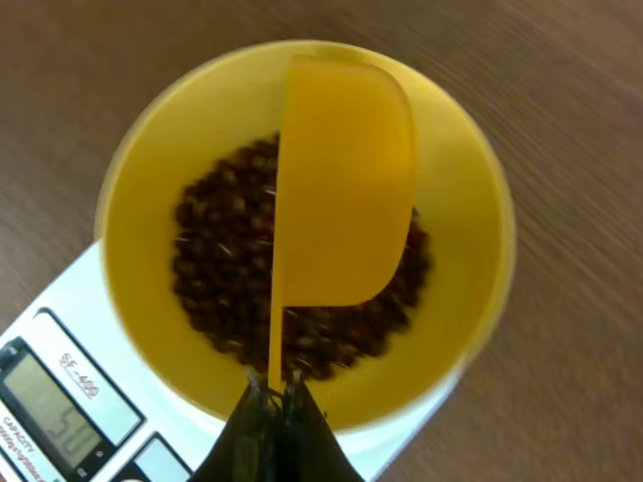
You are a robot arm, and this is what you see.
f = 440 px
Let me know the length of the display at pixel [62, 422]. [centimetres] 4.9
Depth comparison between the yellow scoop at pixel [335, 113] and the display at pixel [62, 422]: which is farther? display
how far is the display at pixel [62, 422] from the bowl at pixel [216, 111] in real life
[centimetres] 14.1
